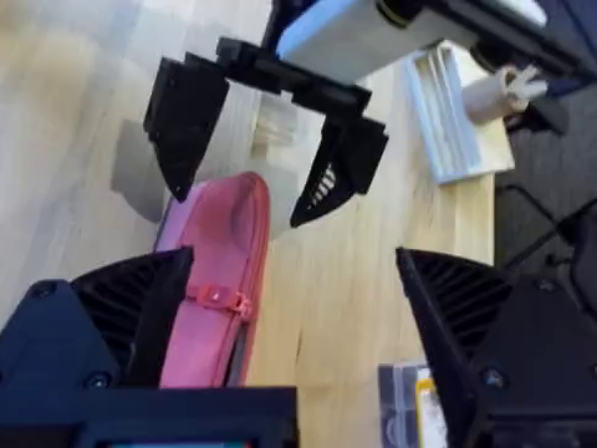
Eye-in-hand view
the bag seen at (214, 286) depth: 321 mm
the white tray seen at (454, 112) range from camera: 603 mm
d_depth(the spot at pixel (138, 75), the spot at pixel (185, 335)): 82 mm
